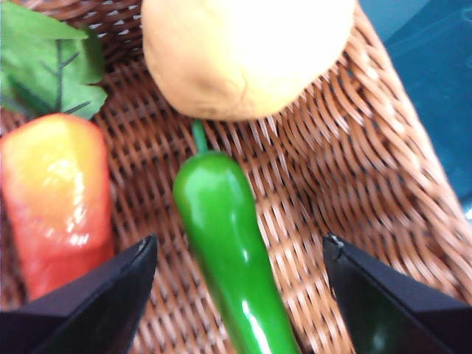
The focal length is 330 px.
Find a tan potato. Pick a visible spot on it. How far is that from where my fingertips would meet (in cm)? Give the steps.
Where the fingertips would meet: pixel (241, 245), depth ≈ 13.3 cm
Tan potato: pixel (243, 51), depth ≈ 10.7 cm
Ahead = object depth - fingertip depth = 10.7 - 13.3 = -2.6 cm
Right of the fingertips ≈ 0.1 cm
Down from the fingertips ≈ -6.7 cm
Straight-line distance = sqrt(ahead^2 + right^2 + down^2) = sqrt((-2.6)^2 + 0.1^2 + (-6.7)^2) = 7.2 cm
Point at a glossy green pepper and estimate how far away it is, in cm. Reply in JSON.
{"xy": [225, 247], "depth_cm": 13.2}
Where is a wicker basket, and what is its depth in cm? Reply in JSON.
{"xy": [346, 185], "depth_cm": 14.8}
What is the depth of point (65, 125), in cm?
12.8
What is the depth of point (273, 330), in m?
0.14
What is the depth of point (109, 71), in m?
0.17
